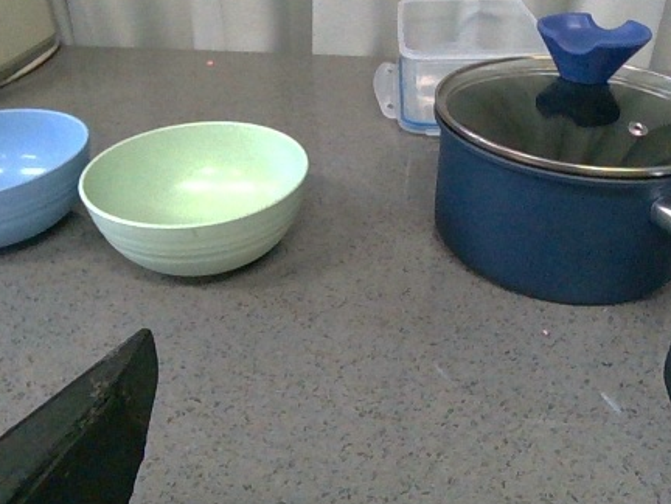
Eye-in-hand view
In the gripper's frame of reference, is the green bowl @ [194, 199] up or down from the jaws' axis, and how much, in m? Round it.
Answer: It's 0.13 m down in the gripper's frame.
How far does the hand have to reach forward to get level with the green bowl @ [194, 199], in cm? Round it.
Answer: Roughly 29 cm.
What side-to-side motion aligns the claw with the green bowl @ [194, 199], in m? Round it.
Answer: Estimate: 0.11 m to the left.
